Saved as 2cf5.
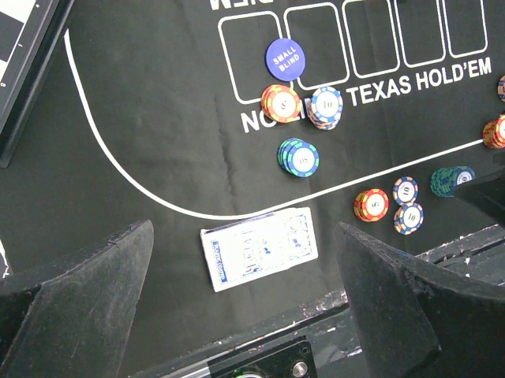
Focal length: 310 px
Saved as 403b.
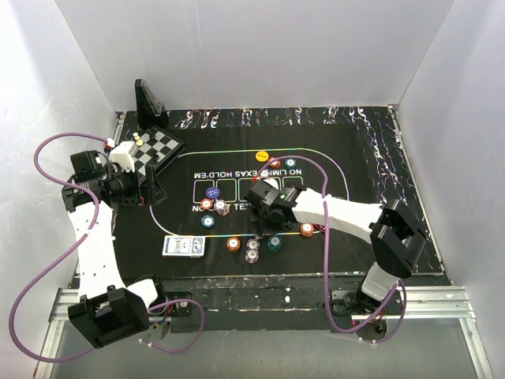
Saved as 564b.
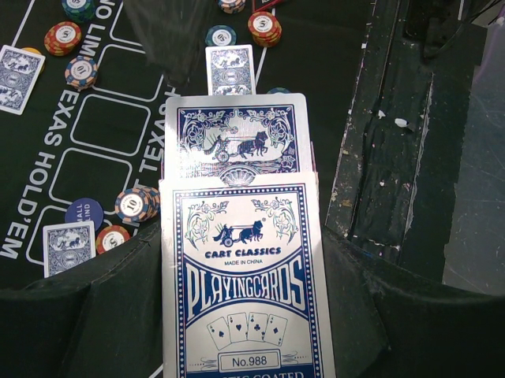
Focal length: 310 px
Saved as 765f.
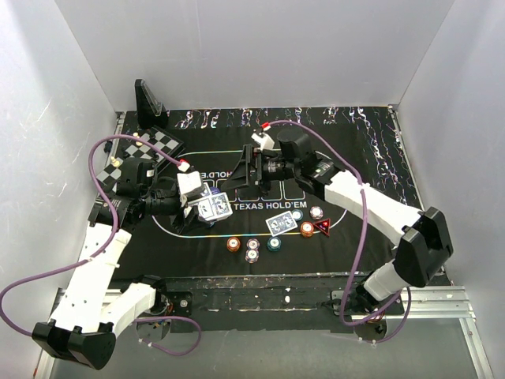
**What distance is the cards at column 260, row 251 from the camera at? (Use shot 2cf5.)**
0.347 meters

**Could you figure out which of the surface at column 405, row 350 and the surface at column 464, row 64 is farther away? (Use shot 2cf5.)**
the surface at column 464, row 64

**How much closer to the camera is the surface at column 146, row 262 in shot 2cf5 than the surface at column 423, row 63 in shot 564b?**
0.292 meters

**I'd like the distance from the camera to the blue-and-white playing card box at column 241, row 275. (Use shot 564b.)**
0.118 meters

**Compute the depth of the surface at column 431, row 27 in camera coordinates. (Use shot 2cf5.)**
0.410 meters

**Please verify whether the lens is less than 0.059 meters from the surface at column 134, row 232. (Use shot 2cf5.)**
no

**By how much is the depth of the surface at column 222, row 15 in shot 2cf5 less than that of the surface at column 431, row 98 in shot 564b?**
0.091 meters

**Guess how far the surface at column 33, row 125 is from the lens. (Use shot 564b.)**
0.406 meters

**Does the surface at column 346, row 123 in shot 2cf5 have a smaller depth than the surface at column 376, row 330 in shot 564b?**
no

